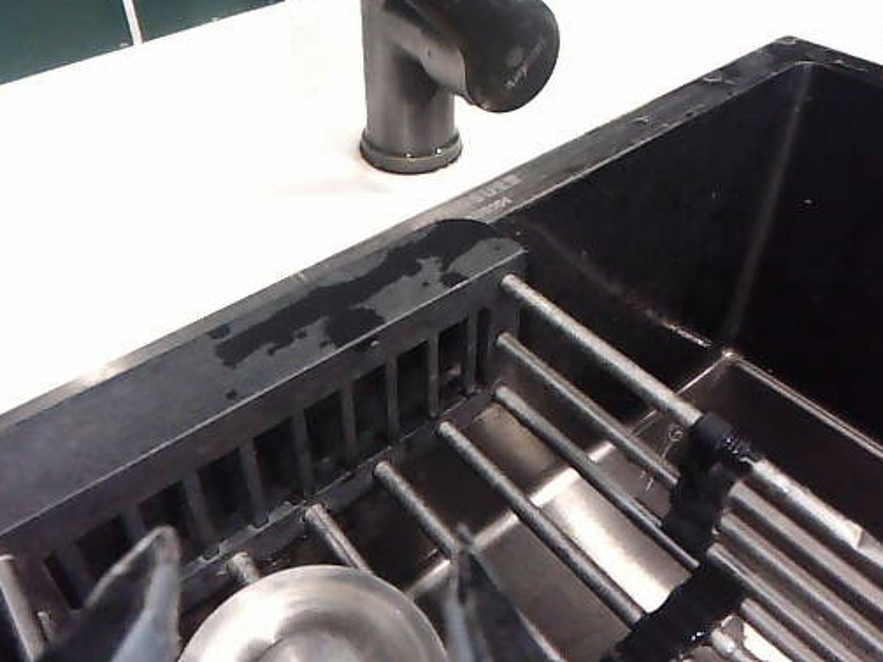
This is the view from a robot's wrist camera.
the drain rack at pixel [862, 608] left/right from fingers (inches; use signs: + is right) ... +5.6
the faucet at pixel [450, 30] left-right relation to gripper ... right
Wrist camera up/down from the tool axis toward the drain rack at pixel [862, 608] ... down
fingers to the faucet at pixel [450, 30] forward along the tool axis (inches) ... 8.1
